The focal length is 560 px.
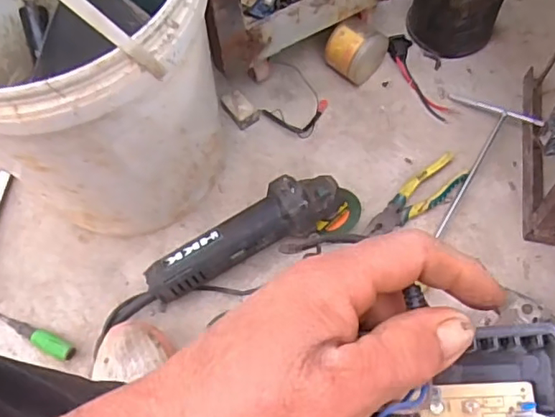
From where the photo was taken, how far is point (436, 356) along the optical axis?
0.200 m

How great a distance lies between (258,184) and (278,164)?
4.3cm

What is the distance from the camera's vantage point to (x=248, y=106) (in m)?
0.831

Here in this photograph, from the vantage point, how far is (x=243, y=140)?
0.837 m

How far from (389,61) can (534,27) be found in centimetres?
25.1

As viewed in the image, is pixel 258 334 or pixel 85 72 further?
pixel 85 72

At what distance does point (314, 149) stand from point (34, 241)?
0.414m

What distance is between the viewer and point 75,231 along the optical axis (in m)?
0.791

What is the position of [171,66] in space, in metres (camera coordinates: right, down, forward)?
(-0.097, -0.130, 0.522)

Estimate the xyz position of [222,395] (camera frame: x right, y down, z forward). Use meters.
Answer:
(-0.018, 0.062, 0.188)

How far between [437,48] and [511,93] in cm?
13.3

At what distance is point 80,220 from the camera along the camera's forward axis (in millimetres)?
732

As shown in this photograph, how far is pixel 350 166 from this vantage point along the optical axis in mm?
819

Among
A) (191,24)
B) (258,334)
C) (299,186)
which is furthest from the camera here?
(299,186)

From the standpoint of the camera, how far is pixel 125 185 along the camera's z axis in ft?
2.103

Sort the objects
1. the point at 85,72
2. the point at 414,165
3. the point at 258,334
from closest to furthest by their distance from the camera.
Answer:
1. the point at 258,334
2. the point at 85,72
3. the point at 414,165

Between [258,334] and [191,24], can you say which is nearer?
[258,334]

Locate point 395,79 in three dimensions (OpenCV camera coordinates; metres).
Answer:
(0.183, -0.199, 0.857)

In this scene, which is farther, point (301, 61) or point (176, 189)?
point (301, 61)

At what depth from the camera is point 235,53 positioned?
735 mm

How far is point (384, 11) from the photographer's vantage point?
0.920 m

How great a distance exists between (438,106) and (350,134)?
0.143 metres
